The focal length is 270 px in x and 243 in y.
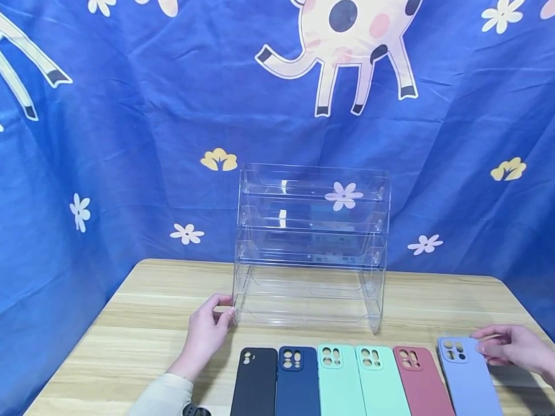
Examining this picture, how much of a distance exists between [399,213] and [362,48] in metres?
0.401

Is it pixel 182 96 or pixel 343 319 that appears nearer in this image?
pixel 182 96

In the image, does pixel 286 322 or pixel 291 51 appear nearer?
pixel 291 51

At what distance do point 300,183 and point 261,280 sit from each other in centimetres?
29.1

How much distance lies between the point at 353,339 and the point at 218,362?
279 mm

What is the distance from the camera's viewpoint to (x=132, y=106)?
19.52 inches

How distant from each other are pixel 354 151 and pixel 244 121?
0.239 m

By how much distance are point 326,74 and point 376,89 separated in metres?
0.111

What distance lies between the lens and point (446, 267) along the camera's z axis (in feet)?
2.446

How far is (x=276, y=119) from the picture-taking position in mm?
514

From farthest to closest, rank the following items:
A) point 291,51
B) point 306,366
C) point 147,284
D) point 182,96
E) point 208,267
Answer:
point 208,267 > point 147,284 > point 306,366 > point 182,96 > point 291,51

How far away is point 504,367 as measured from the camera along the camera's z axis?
1.641 ft

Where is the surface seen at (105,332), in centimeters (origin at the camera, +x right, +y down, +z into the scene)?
(-35.6, 28.7, 58.5)

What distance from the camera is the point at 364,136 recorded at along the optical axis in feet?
1.829

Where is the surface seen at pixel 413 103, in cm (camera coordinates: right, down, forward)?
(25.7, -21.9, 50.2)

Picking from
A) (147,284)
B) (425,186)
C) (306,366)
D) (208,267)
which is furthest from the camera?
(208,267)

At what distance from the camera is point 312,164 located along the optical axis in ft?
1.951

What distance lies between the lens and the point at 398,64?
47.1cm

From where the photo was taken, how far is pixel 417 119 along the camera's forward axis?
0.511m

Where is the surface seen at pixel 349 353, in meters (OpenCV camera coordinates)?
(0.145, 0.324, 0.542)

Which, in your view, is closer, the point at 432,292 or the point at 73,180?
the point at 73,180

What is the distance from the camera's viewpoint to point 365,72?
1.524ft

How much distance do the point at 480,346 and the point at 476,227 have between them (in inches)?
11.66
